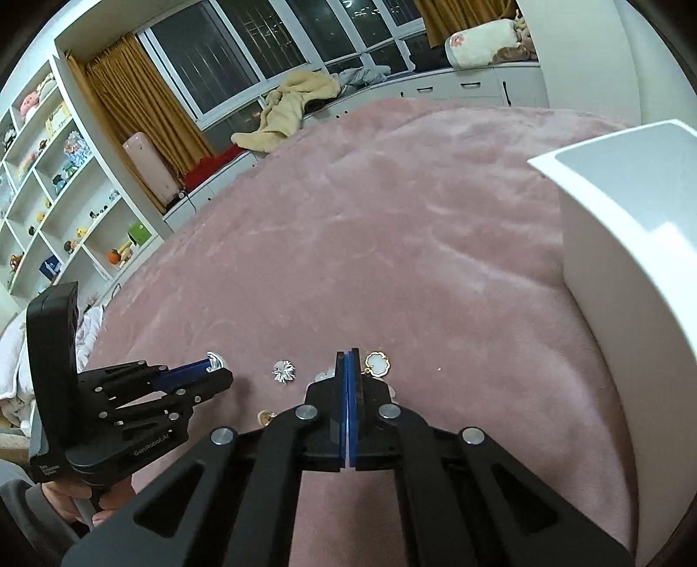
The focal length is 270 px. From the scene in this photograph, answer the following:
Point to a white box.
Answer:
(632,240)

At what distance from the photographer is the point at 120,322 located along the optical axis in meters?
0.456

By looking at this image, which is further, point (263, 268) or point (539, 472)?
point (263, 268)

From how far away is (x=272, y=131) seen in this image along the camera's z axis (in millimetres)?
1439

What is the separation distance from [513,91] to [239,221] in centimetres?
138.9

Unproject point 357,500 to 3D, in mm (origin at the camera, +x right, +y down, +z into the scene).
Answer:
(5, 118, 117)

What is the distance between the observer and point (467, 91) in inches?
42.53

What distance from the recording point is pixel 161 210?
136.3 cm

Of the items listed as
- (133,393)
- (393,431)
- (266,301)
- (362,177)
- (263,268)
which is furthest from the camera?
(362,177)

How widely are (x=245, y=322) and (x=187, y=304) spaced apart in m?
0.161

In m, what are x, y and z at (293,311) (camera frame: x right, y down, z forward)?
(-0.052, 0.020, 0.249)

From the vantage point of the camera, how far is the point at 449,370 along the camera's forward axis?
0.488ft

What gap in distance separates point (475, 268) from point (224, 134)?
7.552 feet

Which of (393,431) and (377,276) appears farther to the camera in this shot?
(377,276)

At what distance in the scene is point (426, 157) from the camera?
0.343 metres

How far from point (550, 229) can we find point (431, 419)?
0.581 feet

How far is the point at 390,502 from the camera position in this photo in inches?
4.28

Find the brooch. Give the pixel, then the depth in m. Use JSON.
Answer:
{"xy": [214, 360], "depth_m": 0.194}

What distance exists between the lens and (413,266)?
22.1 centimetres
